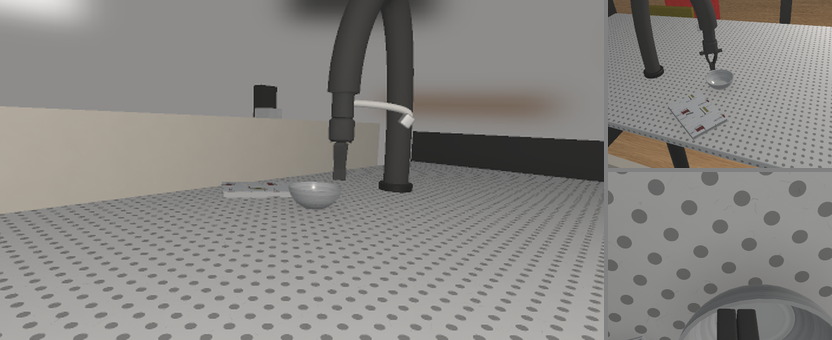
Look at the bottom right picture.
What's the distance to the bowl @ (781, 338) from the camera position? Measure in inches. About 9.5 inches
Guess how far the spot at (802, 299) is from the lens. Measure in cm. About 17.8 centimeters
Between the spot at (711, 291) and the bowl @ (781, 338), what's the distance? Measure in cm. About 7.0 centimeters
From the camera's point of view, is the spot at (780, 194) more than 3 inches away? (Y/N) Y
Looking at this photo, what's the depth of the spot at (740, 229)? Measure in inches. About 7.7 inches
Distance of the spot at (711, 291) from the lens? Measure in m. About 0.223 meters
